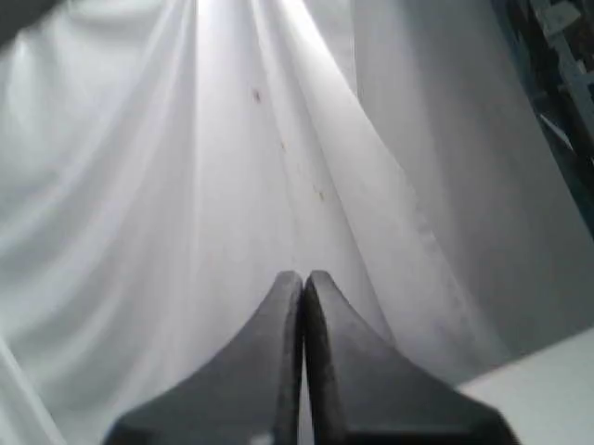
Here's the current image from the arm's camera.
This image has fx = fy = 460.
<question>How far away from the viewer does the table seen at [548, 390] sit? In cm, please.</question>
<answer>55.4 cm</answer>
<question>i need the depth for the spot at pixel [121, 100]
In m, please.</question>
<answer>0.909 m</answer>
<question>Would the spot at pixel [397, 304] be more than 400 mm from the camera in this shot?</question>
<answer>yes</answer>
